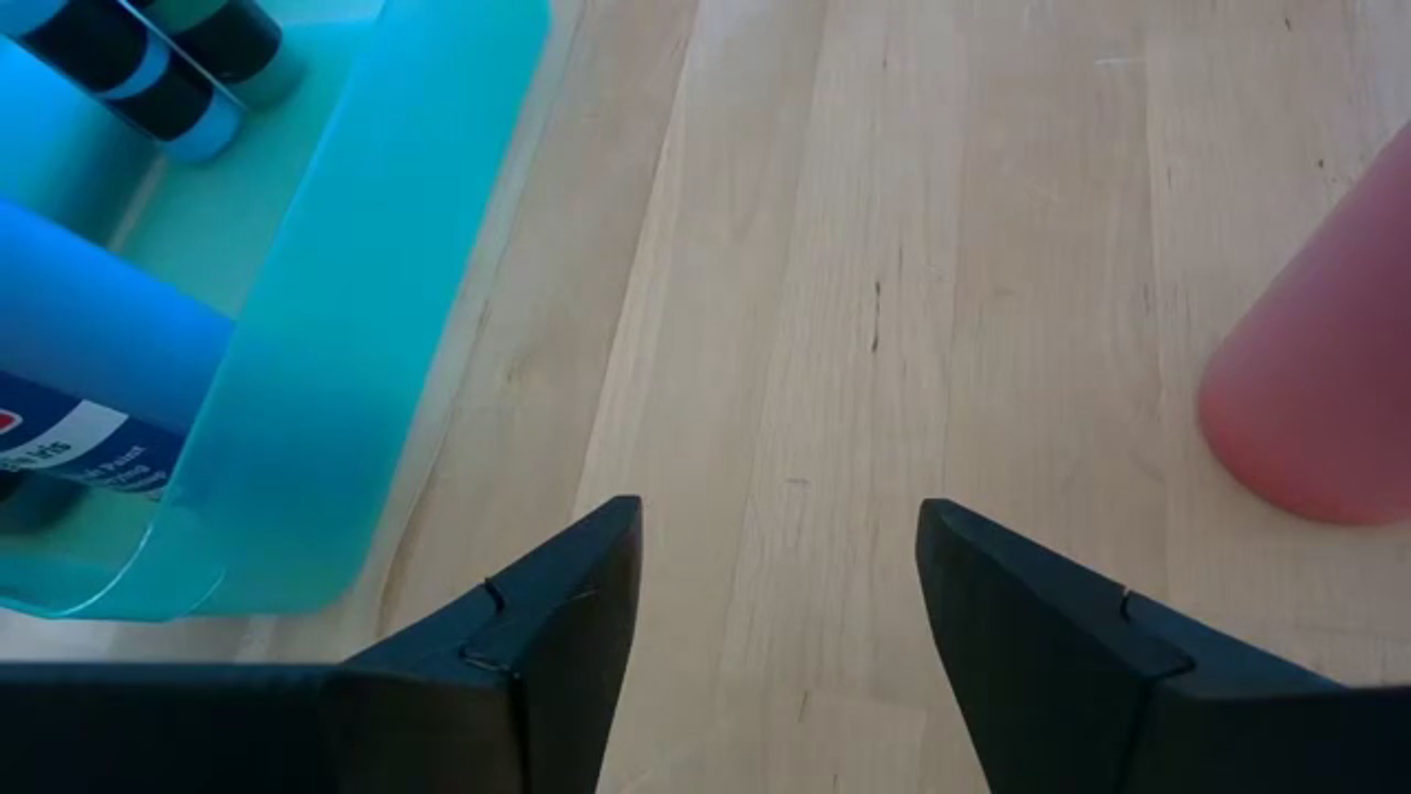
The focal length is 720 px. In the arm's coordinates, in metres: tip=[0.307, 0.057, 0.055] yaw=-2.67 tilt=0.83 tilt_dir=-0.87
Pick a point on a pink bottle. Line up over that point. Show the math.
Pink bottle: pixel (1306, 389)
Where the gripper would land: (824, 603)
Offset right in the picture: about 0.091 m
Offset up in the picture: about 0.026 m
Picture right, in the arm's axes = (cos(yaw), sin(yaw)) = (cos(-2.67), sin(-2.67)) = (-0.891, -0.454)
Picture up, in the arm's axes = (-sin(yaw), cos(yaw)) = (0.454, -0.891)
Move = offset right * picture right + offset up * picture up = 0.091 * (-0.891, -0.454) + 0.026 * (0.454, -0.891) = (-0.069, -0.064) m
New position = tip + move = (0.307, 0.057) + (-0.069, -0.064) = (0.238, -0.007) m
Length of the move = sqrt((-0.069)^2 + (-0.064)^2) = 0.094 m
Already lined up (within 0.02 m)? 0.094 >= 0.02, so no
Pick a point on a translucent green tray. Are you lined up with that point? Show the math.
Translucent green tray: pixel (311, 232)
Where the gripper would land: (824, 603)
Offset right in the picture: about -0.108 m
Offset up in the picture: about 0.080 m
Picture right, in the arm's axes = (cos(yaw), sin(yaw)) = (cos(-2.67), sin(-2.67)) = (-0.891, -0.454)
Picture up, in the arm's axes = (-sin(yaw), cos(yaw)) = (0.454, -0.891)
Move = offset right * picture right + offset up * picture up = -0.108 * (-0.891, -0.454) + 0.080 * (0.454, -0.891) = (0.133, -0.022) m
New position = tip + move = (0.307, 0.057) + (0.133, -0.022) = (0.440, 0.035) m
Length of the move = sqrt(0.133^2 + (-0.022)^2) = 0.135 m
Lined up (within 0.02 m)? 0.135 >= 0.02, so no
